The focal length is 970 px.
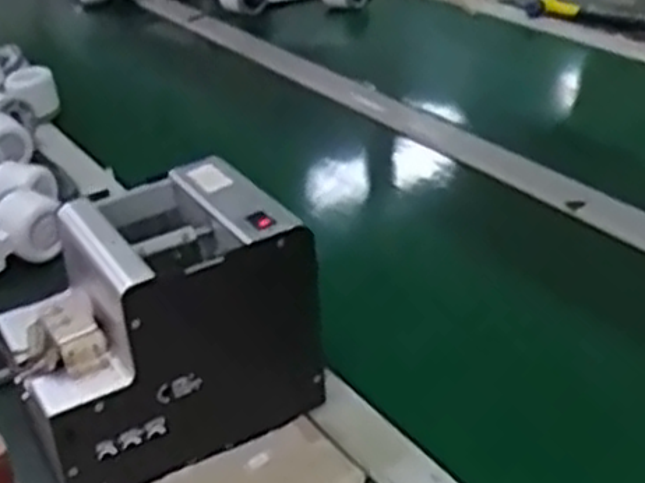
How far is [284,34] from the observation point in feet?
4.75

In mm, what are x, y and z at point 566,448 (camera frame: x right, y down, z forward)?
(208, 179, 878)

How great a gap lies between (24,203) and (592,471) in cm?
53.7

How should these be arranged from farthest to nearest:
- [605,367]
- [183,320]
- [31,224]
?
[605,367], [31,224], [183,320]

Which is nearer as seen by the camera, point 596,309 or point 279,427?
point 279,427

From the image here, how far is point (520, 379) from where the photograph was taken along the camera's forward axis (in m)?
0.91

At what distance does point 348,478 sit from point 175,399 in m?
0.12

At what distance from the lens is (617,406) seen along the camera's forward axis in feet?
2.87

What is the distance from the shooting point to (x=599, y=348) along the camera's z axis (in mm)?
900

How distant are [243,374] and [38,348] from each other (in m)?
0.13

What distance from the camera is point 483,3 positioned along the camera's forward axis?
4.353 feet

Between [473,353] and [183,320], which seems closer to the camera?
[183,320]

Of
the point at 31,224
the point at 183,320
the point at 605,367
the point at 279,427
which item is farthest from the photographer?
the point at 605,367

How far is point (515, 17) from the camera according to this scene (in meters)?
1.31

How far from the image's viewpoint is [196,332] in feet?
1.86

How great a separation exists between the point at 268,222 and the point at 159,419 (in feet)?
0.45

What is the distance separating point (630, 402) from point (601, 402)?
23mm

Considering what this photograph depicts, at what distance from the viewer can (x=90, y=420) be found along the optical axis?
55.5cm

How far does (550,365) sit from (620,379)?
2.29 inches

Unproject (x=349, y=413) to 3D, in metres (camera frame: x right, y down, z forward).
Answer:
(0.017, 0.114, 0.653)

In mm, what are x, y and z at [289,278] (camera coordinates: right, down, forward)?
(-20, 22, 587)

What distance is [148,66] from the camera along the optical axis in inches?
64.56
